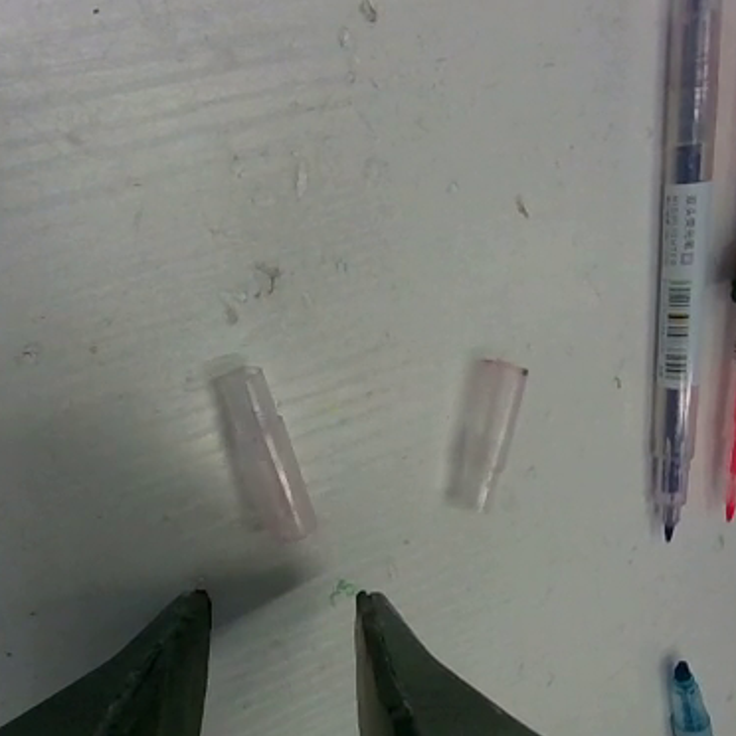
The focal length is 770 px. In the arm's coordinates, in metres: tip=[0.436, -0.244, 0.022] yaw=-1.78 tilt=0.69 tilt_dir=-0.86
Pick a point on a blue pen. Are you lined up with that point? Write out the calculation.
Blue pen: at (675, 317)
Spot straight below the gripper: (269, 581)
Offset right in the image: about 0.103 m
Offset up in the image: about 0.049 m
Image right, in the arm's axes = (cos(yaw), sin(yaw)) = (cos(-1.78), sin(-1.78)) = (-0.208, -0.978)
Image up, in the arm's axes = (-sin(yaw), cos(yaw)) = (0.978, -0.208)
Move = offset right * image right + offset up * image up = 0.103 * (-0.208, -0.978) + 0.049 * (0.978, -0.208) = (0.026, -0.111) m
New position = tip + move = (0.436, -0.244) + (0.026, -0.111) = (0.462, -0.355) m
Length of the move = sqrt(0.026^2 + (-0.111)^2) = 0.114 m
Lined up (within 0.02 m)? 0.114 >= 0.02, so no
